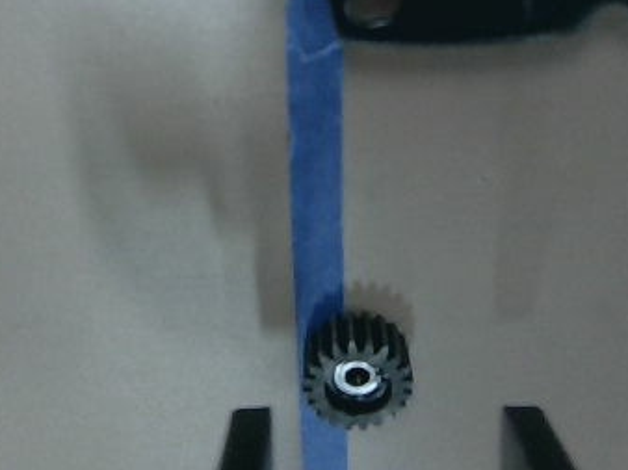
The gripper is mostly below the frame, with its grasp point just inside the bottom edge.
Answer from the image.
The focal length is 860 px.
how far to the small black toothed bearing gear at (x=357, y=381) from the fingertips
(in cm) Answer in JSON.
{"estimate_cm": 1.6}
